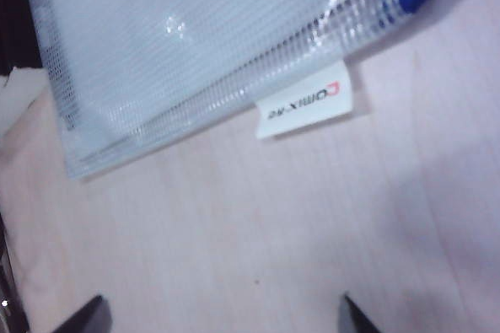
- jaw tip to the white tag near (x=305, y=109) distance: 6.8 cm
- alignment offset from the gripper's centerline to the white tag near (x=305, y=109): 2.5 cm right, 3.0 cm up
